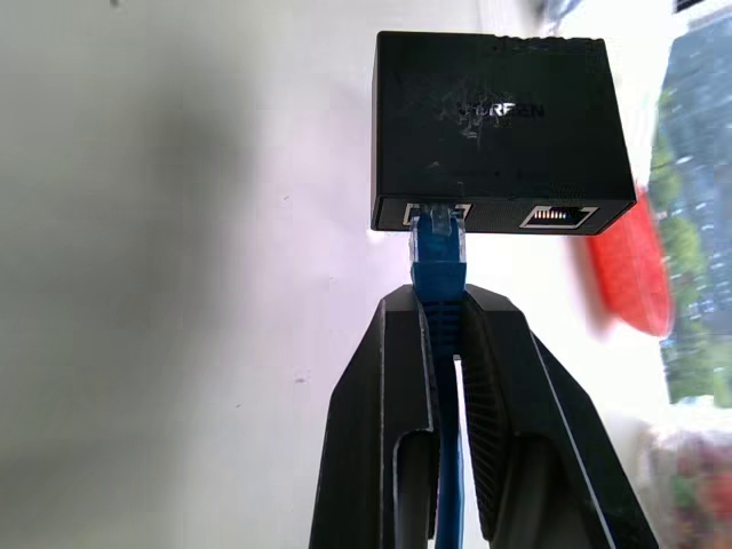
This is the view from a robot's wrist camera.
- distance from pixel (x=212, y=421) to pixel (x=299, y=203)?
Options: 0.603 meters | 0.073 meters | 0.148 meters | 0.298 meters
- 0.073 meters
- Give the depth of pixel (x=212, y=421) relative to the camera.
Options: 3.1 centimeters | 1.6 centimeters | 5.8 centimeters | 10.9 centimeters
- 10.9 centimeters
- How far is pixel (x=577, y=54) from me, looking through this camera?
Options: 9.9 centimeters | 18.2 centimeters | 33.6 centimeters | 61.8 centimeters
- 9.9 centimeters
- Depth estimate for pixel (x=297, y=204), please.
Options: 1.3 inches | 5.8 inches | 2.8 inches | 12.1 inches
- 5.8 inches
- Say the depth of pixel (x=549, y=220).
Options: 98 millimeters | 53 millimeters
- 98 millimeters
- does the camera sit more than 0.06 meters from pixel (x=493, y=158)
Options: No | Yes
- Yes
